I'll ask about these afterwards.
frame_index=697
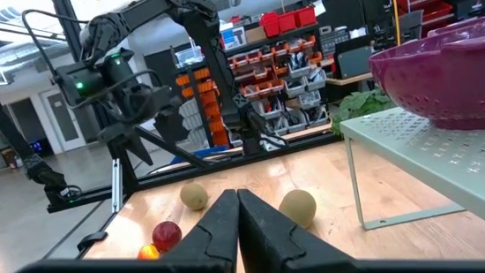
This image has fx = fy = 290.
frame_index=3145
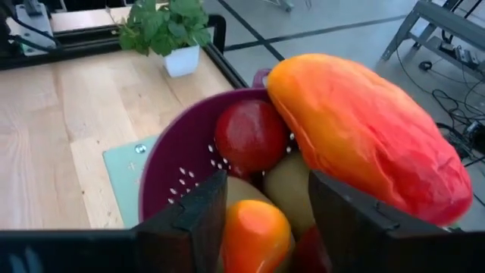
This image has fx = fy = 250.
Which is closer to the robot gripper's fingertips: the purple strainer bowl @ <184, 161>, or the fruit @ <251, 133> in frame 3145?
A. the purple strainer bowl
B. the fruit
B.
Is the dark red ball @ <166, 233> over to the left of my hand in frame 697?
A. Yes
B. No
A.
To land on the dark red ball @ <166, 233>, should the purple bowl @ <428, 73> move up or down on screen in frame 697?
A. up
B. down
B.
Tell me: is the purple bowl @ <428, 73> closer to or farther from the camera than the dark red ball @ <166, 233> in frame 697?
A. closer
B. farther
A.
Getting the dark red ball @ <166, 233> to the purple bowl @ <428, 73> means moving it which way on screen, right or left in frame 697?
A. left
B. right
B.
